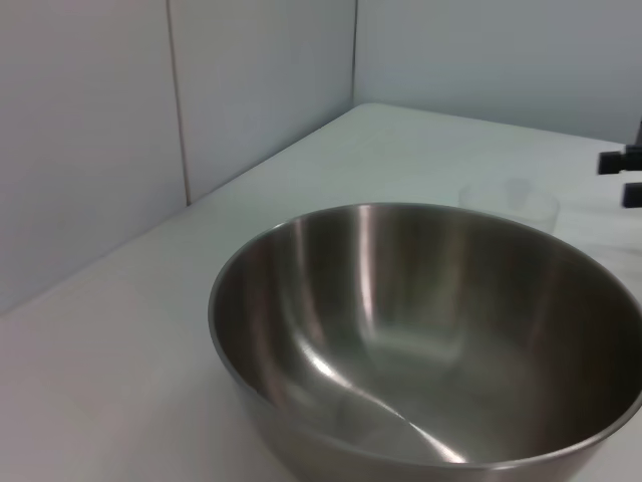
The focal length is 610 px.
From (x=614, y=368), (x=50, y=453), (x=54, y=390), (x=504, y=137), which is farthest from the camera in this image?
(x=504, y=137)

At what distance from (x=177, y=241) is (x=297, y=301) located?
0.195 meters

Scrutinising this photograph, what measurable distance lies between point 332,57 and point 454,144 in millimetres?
202

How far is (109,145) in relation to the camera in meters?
0.498

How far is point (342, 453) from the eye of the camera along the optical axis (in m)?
0.232

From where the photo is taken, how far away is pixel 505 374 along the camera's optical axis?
1.266ft

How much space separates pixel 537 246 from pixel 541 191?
28.4 cm

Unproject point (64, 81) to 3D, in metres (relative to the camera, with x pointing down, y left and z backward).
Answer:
(-0.117, 0.180, -0.445)

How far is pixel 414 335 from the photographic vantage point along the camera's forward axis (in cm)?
42.0

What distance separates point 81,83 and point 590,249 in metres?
0.439

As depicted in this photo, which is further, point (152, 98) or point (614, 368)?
point (152, 98)

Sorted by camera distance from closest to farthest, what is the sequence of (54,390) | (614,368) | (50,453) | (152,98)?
(614,368), (50,453), (54,390), (152,98)

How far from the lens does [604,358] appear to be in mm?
320

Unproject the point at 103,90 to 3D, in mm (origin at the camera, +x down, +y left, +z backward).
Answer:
(-119, 163, -478)

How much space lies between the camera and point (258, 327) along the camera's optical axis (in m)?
0.362

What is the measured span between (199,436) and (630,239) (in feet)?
1.377

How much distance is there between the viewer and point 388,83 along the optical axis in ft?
2.911

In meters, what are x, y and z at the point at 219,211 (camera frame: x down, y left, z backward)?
(-0.032, 0.093, -0.600)

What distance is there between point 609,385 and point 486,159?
1.474ft

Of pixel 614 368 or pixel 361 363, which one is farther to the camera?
pixel 361 363

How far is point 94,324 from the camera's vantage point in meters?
0.445

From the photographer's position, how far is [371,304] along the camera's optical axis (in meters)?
0.423

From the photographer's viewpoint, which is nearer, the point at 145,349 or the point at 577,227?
the point at 145,349
